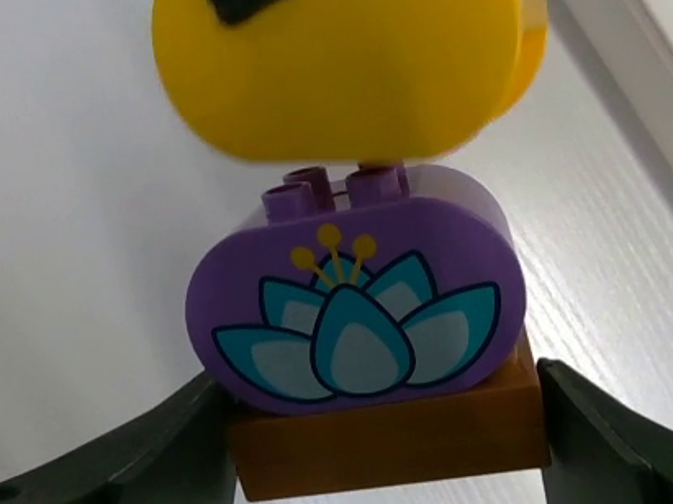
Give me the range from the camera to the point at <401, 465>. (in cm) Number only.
12.5
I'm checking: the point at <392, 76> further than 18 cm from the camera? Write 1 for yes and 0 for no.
0
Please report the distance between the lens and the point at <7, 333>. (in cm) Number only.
24.6
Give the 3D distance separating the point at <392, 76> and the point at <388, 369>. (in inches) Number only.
2.0
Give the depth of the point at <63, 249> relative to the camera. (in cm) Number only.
24.3
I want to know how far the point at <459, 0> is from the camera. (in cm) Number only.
9.3
